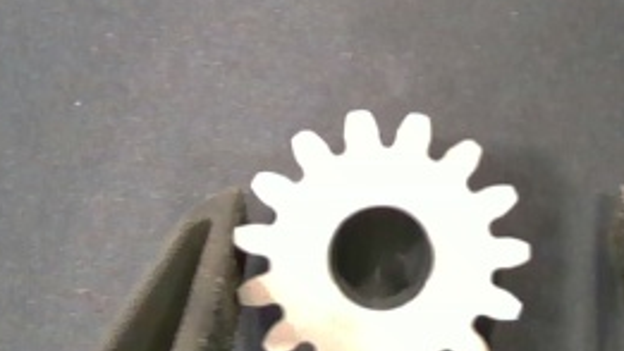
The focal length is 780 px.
how far is the surface at <431, 204> from the surface at <548, 211> in real life
[A] 0.066 m
[B] 0.017 m
[C] 0.033 m
[C] 0.033 m
Distance of the surface at <3, 82> from the lens?
[A] 0.143 m
[B] 1.114 m
[C] 0.283 m
[D] 0.562 m
[A] 0.143 m
Now find how far the surface at <565, 235> is from the surface at <29, 8>.
[A] 0.059 m
[B] 0.103 m
[B] 0.103 m
Which of these is closer to the viewer: the surface at <431, 204> or the surface at <598, 182>?
[A] the surface at <431, 204>
[B] the surface at <598, 182>
[A] the surface at <431, 204>
